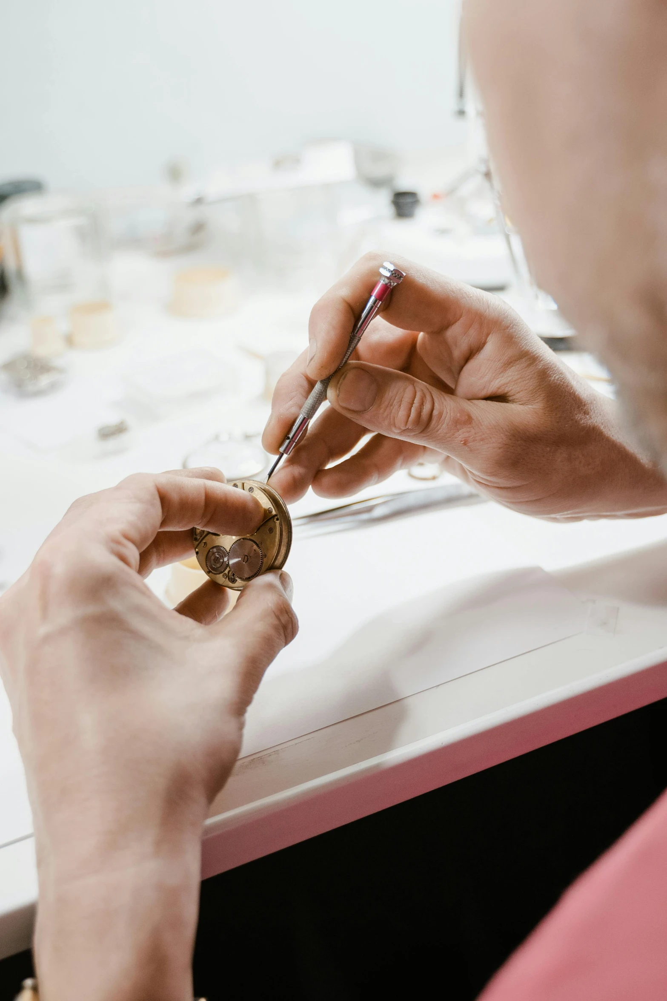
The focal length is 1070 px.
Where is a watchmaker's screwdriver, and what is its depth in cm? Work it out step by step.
Position in the image: (356, 335)
Endpoints: (266, 481), (396, 268)
Apparent size = √((396 - 266)² + (481 - 268)²) = 250 px
True size ≈ 9.6 cm
Distance from the camera = focal length × true size / apparent size = 1070 × 9.6 / 250 = 41.1 cm
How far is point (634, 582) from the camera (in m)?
0.440
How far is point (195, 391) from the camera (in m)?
0.594
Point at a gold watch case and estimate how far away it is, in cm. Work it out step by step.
Position in the image: (247, 548)
Endpoints: (210, 579), (285, 504)
Apparent size = √((285 - 210)² + (579 - 504)²) = 106 px
True size ≈ 3.8 cm
Distance from the camera = focal length × true size / apparent size = 1070 × 3.8 / 106 = 38.4 cm
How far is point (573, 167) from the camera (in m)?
0.272
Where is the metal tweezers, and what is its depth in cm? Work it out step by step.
Position in the image: (386, 507)
Endpoints: (294, 525), (486, 498)
Apparent size = √((486 - 294)² + (525 - 498)²) = 194 px
True size ≈ 8.8 cm
Distance from the camera = focal length × true size / apparent size = 1070 × 8.8 / 194 = 48.5 cm
